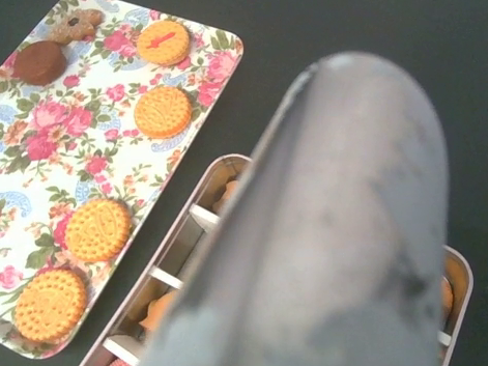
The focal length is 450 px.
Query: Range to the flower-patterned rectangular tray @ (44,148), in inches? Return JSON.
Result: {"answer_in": 15.1}
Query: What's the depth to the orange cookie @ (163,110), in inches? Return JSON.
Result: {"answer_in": 14.9}
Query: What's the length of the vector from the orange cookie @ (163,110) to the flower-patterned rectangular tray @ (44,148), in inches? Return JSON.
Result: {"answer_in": 4.3}
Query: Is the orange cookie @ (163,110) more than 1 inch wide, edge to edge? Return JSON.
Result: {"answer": true}
